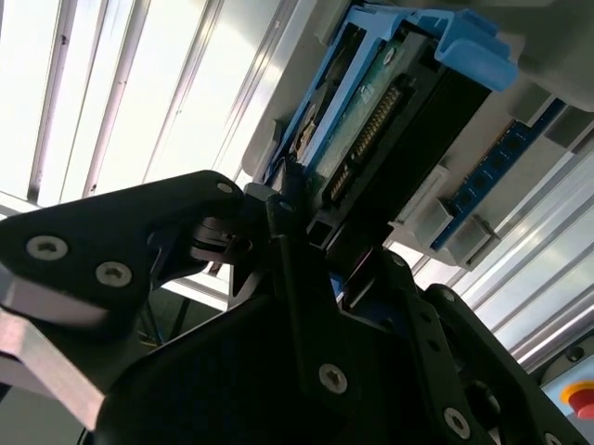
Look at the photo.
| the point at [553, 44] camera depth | 11 centimetres |
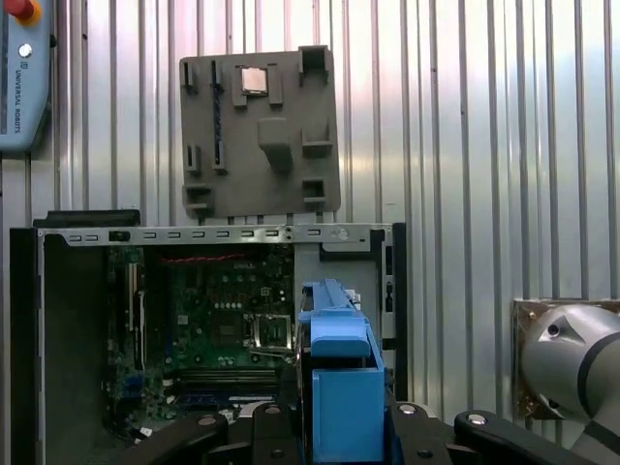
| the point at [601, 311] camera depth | 48 centimetres |
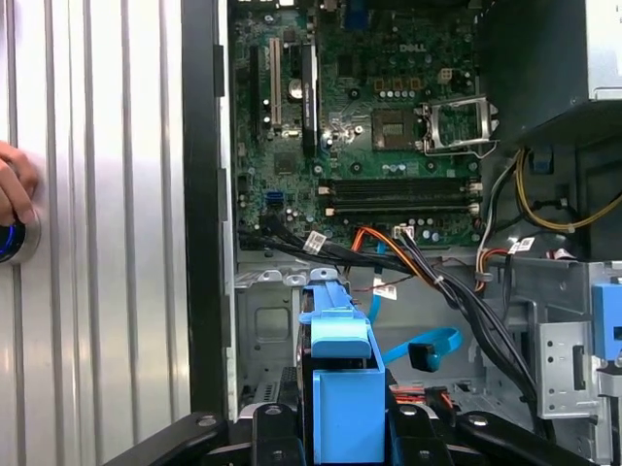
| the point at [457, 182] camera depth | 38 centimetres |
